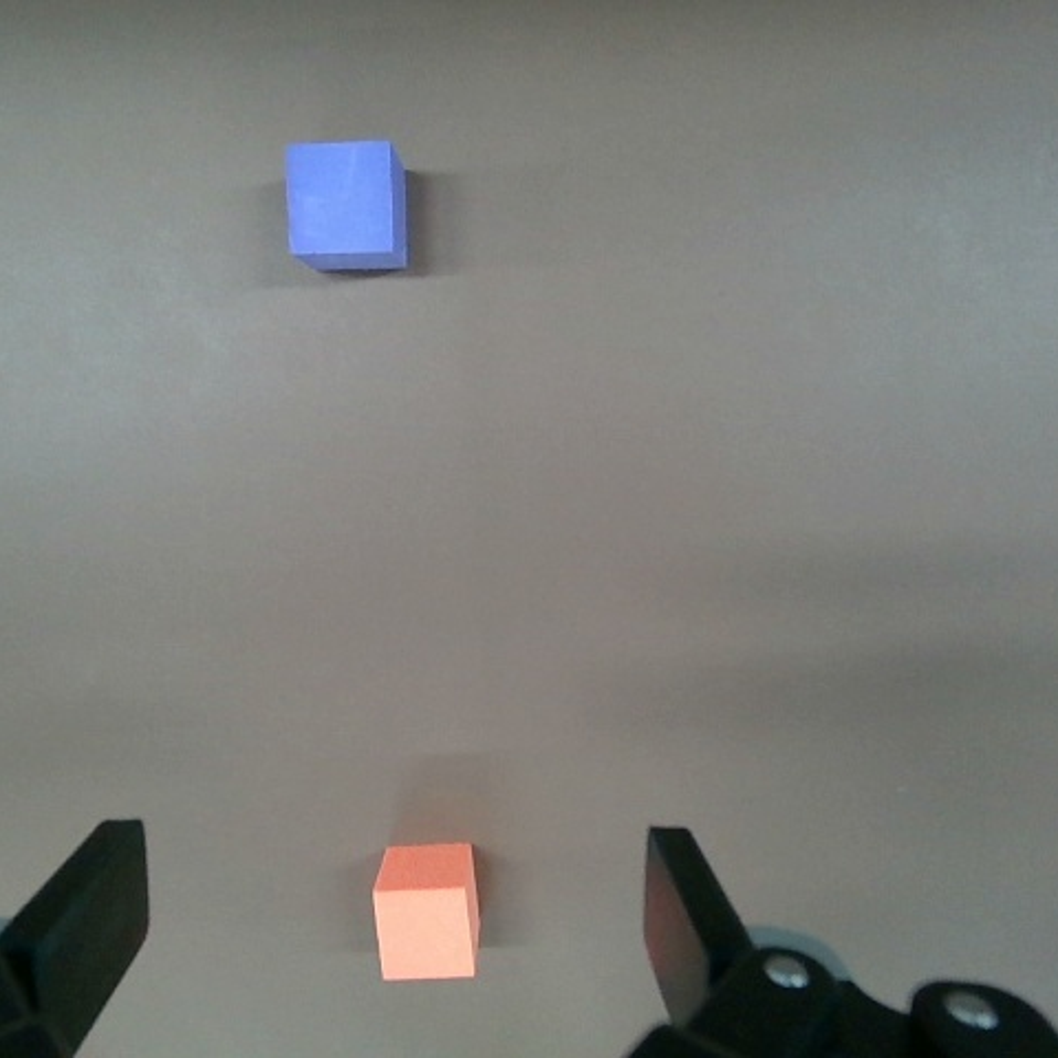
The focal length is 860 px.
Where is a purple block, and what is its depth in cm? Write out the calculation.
Position in the image: (344, 203)
Opposite edges: (347, 142), (347, 272)
Span in the image = 272 - 142 = 130 px
Actual span: about 7.2 cm
Depth = focal length * actual span / span in the image = 860 * 7.2 / 130 = 47.6 cm
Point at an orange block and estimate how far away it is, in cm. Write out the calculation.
Position in the image: (428, 909)
Opposite edges: (426, 845), (426, 979)
Span in the image = 979 - 845 = 134 px
Actual span: about 8.3 cm
Depth = focal length * actual span / span in the image = 860 * 8.3 / 134 = 53.3 cm
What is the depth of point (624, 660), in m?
0.567
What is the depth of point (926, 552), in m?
0.543
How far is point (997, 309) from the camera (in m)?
0.518
